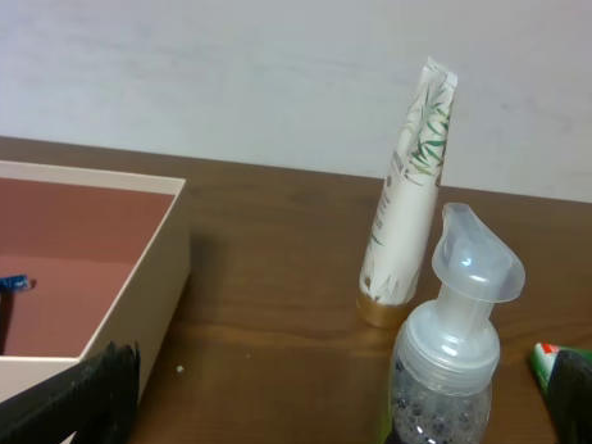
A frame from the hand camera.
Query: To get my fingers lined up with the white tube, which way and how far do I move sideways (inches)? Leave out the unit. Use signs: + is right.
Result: 1.7
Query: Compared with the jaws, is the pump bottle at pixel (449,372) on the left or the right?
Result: right
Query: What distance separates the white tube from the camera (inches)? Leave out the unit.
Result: 11.4
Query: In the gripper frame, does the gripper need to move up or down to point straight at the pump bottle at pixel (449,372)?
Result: down
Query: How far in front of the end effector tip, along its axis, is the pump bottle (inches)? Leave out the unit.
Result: 2.2
